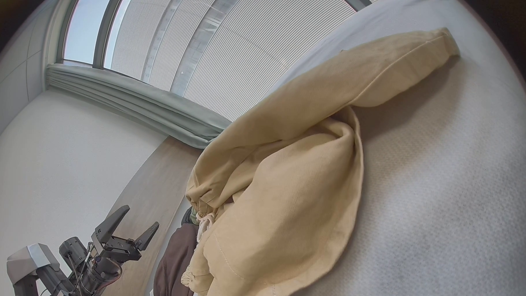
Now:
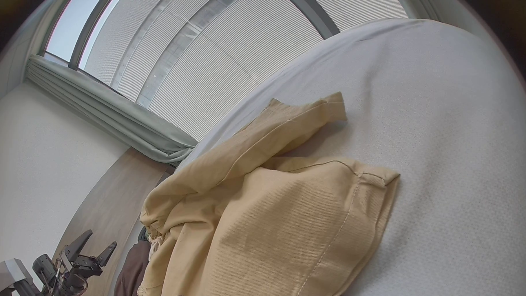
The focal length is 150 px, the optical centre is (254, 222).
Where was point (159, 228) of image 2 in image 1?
[212, 201]
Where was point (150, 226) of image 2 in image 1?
[198, 202]
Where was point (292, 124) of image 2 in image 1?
moved
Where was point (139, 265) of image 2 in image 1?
[183, 249]
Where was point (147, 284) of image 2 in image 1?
[195, 271]
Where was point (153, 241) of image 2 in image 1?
[203, 218]
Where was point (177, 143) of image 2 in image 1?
[216, 128]
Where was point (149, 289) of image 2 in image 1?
[197, 277]
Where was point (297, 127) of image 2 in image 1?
moved
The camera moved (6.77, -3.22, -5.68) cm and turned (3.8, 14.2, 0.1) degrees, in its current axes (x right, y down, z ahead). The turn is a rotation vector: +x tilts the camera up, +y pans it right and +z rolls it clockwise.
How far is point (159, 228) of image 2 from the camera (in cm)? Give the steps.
In image 1: (212, 201)
Lens distortion: too large to triangulate
Depth by eye: about 26.7 cm
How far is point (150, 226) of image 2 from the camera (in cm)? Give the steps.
In image 1: (198, 202)
Lens distortion: too large to triangulate
Depth by eye: about 29.7 cm
